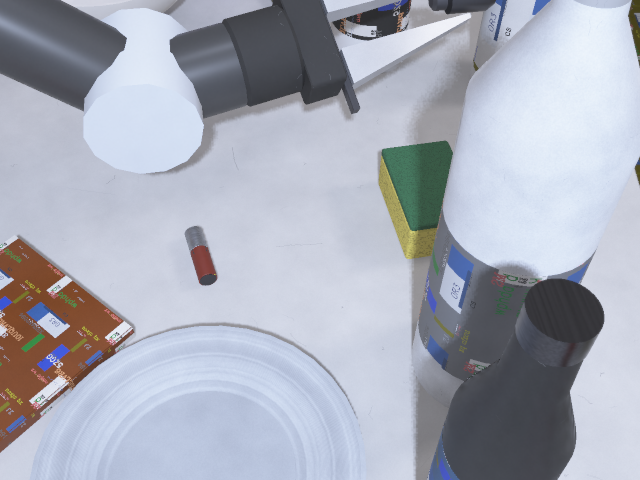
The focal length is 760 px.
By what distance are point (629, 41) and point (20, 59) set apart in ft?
1.24

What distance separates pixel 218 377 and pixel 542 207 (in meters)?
0.26

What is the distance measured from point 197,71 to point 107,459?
268mm

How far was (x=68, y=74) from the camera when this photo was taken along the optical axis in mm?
516

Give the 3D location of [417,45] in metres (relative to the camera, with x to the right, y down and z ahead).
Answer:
(0.076, -0.151, 0.592)

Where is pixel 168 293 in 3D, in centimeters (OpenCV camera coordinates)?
(-11.4, 4.0, 57.4)

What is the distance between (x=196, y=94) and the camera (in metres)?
0.54

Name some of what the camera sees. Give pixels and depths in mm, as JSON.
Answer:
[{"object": "battery", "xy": [200, 256], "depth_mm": 580}, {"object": "bottle", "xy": [523, 393], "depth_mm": 312}, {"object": "sponge", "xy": [415, 192], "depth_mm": 591}]

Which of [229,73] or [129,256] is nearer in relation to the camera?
[229,73]

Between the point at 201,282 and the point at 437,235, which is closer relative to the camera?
the point at 437,235

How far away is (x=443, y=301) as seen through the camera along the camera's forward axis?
1.477ft

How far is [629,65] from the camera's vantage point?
0.33 meters

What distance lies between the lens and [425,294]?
0.48 m

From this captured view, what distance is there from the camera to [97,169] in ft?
2.16

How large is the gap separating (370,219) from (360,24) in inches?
7.90

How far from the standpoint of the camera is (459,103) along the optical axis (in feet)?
2.38

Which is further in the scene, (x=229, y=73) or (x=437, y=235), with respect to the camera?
(x=229, y=73)

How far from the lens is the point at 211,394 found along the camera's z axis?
20.30 inches
